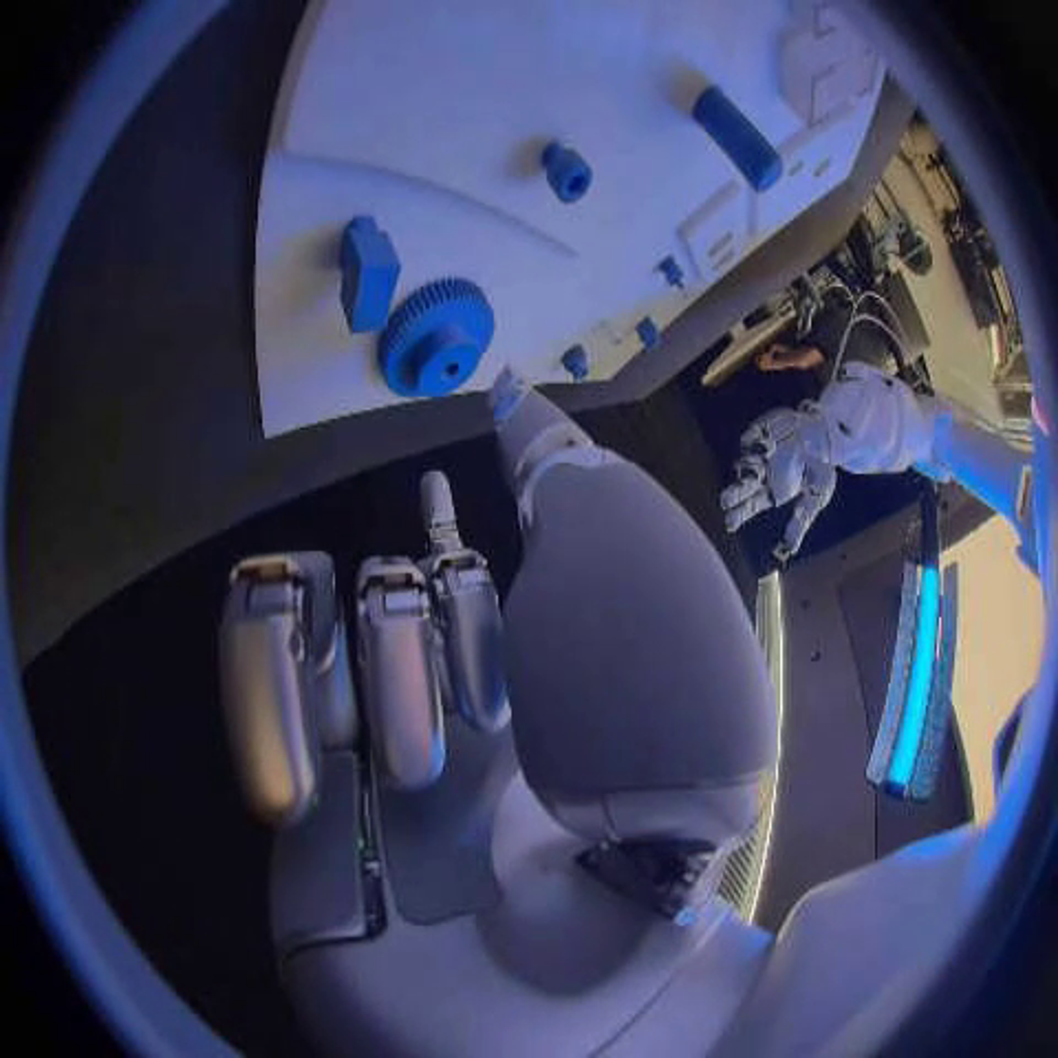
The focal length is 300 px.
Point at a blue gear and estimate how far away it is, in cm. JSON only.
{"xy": [441, 331], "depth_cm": 11.6}
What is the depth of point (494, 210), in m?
0.087
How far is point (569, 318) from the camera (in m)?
0.194
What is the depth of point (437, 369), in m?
0.126
